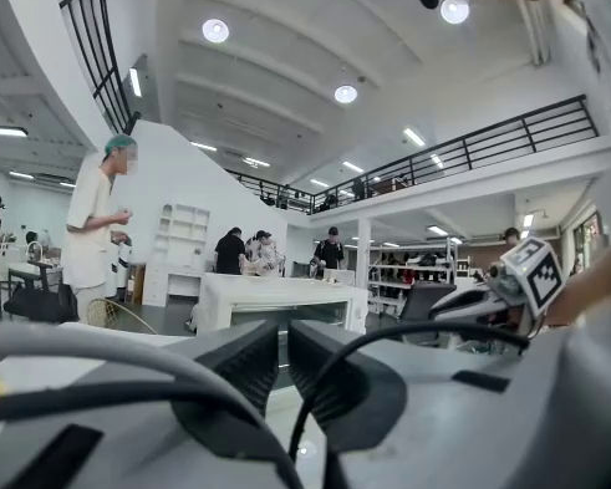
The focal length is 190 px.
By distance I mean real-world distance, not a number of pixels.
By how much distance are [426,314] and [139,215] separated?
172.50 inches

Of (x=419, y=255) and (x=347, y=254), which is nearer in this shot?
(x=419, y=255)

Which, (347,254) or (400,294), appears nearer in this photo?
(400,294)

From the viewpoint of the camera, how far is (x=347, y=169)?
778.7 centimetres

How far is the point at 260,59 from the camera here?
3379 mm

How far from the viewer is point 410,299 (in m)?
1.45

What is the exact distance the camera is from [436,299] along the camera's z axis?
145.0 cm

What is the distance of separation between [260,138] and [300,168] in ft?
7.19

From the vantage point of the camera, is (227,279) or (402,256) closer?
(227,279)

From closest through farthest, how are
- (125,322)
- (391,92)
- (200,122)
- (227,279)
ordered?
(227,279) < (125,322) < (391,92) < (200,122)

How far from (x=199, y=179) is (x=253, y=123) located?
390.6cm

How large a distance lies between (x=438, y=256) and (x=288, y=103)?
5.95 metres

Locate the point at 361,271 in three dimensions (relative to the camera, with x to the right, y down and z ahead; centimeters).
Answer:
(140.0, 69.1, 466.7)

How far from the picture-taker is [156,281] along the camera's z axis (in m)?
2.51

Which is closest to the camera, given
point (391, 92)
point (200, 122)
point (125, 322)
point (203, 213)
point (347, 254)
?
point (125, 322)

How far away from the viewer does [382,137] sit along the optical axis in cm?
511.0

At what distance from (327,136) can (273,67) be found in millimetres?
3142

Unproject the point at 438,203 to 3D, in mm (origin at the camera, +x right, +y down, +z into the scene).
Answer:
(2530, -716, 3166)

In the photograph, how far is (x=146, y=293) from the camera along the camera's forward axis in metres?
2.41

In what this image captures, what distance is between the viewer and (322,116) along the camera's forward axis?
5493 mm

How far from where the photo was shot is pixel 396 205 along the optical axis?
3921mm

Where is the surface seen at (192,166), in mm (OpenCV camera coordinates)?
(-2310, -1602, 3205)

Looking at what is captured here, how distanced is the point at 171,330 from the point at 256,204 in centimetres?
303.6
